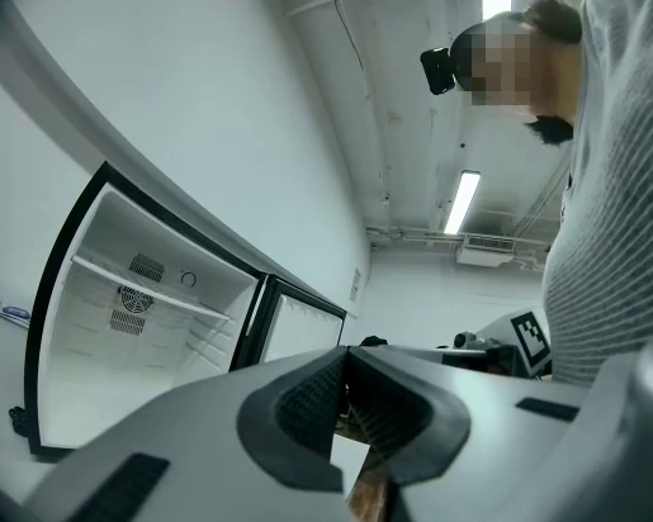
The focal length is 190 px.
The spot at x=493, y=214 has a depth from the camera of 2.366 m.
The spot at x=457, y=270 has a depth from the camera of 3.165 m.
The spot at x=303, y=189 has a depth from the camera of 1.555 m.
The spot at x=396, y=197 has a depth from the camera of 2.701 m.
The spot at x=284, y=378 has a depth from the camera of 0.073 m.
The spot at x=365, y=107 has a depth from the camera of 1.445 m.
